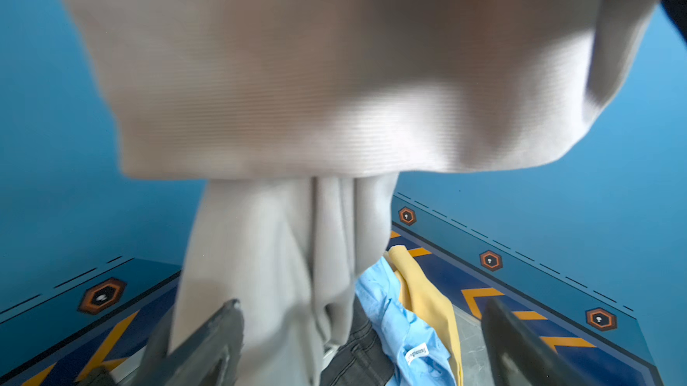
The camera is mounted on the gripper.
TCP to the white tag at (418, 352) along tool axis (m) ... 0.157
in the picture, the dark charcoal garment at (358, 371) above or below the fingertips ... below
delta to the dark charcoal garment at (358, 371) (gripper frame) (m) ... left: 0.005, down: 0.280 and forward: 0.125
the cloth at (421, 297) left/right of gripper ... right
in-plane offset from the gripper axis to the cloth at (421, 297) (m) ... right: 0.109 and down: 0.338
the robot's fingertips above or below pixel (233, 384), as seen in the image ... above
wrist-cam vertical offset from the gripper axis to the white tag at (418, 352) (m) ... down: 0.300
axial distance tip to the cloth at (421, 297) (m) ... 0.269
